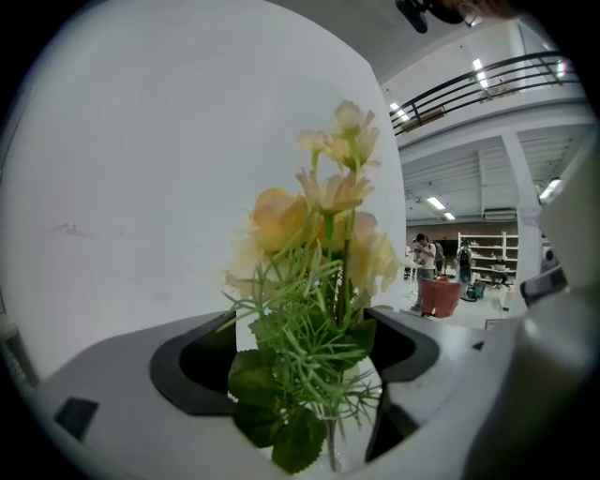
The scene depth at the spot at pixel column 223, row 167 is 16.7 cm.
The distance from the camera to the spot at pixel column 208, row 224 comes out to 16.1 cm.
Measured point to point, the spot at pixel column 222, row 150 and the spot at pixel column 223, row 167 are 2.7 cm apart.
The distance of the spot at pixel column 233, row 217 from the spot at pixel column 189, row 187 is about 7.3 cm.
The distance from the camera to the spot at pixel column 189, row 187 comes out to 14.9 cm.
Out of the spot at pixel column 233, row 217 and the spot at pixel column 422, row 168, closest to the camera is the spot at pixel column 233, row 217.
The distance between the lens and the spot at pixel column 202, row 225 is 15.8 cm.
